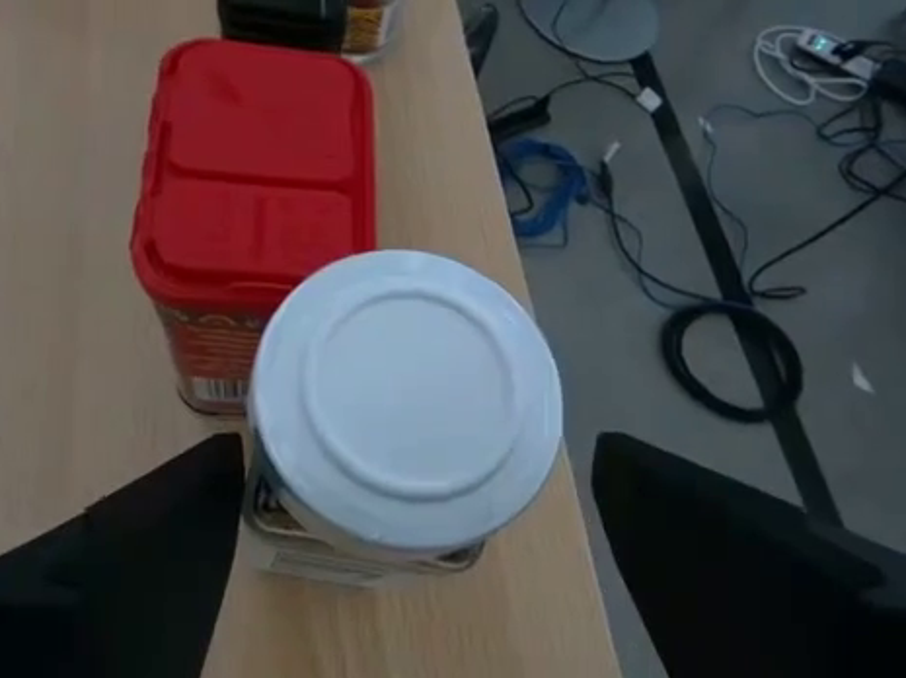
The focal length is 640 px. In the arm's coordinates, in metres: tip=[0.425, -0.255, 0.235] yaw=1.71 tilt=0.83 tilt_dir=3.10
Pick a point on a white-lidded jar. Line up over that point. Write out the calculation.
White-lidded jar: pixel (402, 398)
Going straight down, the gripper lands at: (421, 461)
Error right in the picture ≈ -0.010 m
Error up in the picture ≈ 0.002 m
Picture right, in the arm's axes = (cos(yaw), sin(yaw)) = (cos(1.71), sin(1.71)) = (-0.139, 0.990)
Picture up, in the arm's axes = (-sin(yaw), cos(yaw)) = (-0.990, -0.139)
Move = error right · picture right + error up · picture up = -0.010 · (-0.139, 0.990) + 0.002 · (-0.990, -0.139) = (-0.001, -0.010) m
New position = tip + move = (0.425, -0.255) + (-0.001, -0.010) = (0.424, -0.265) m
Distance to move = √((-0.001)² + (-0.010)²) = 0.010 m
Already lined up (within 0.02 m)? 0.010 < 0.02, so yes
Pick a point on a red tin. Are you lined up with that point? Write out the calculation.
Red tin: pixel (252, 186)
Going straight down, the gripper lands at: (421, 461)
Error right in the picture ≈ -0.034 m
Error up in the picture ≈ 0.055 m
Picture right, in the arm's axes = (cos(yaw), sin(yaw)) = (cos(1.71), sin(1.71)) = (-0.139, 0.990)
Picture up, in the arm's axes = (-sin(yaw), cos(yaw)) = (-0.990, -0.139)
Move = error right · picture right + error up · picture up = -0.034 · (-0.139, 0.990) + 0.055 · (-0.990, -0.139) = (-0.050, -0.041) m
New position = tip + move = (0.425, -0.255) + (-0.050, -0.041) = (0.375, -0.296) m
Distance to move = √((-0.050)² + (-0.041)²) = 0.065 m
Lined up (within 0.02 m)? 0.065 ≥ 0.02, so no
